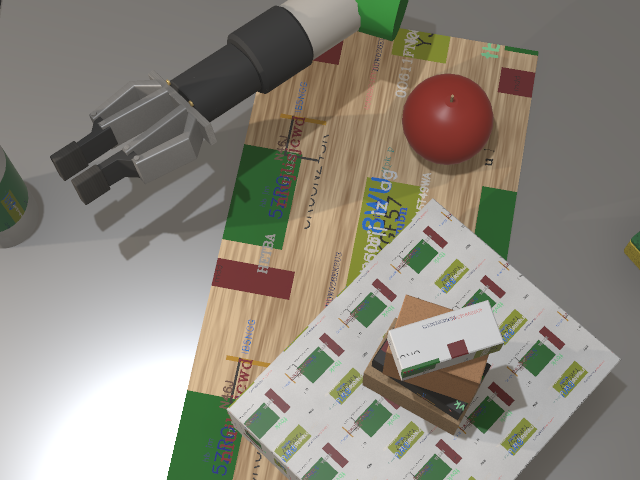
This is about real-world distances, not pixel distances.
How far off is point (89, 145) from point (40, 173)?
0.16 metres

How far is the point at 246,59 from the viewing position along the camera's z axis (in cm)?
96.3

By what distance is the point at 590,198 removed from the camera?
1082 millimetres

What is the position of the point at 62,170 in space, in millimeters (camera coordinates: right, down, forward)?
(-198, -53, 949)

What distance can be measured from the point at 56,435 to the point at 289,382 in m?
0.21

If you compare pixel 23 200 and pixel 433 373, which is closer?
pixel 433 373

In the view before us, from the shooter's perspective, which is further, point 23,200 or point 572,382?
point 23,200

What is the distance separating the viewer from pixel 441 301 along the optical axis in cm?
97.0

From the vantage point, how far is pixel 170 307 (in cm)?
105.3

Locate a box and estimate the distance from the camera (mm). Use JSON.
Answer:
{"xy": [385, 439], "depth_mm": 935}

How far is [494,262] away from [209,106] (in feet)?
0.84

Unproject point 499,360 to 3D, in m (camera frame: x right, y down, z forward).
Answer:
(0.139, 0.093, 0.954)

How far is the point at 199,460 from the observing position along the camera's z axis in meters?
1.01

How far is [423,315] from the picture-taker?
82.9cm

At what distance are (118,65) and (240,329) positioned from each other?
0.902 ft

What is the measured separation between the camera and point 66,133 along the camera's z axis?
3.630 ft

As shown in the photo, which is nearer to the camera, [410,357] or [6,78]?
[410,357]

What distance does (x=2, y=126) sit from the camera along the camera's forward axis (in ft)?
3.64
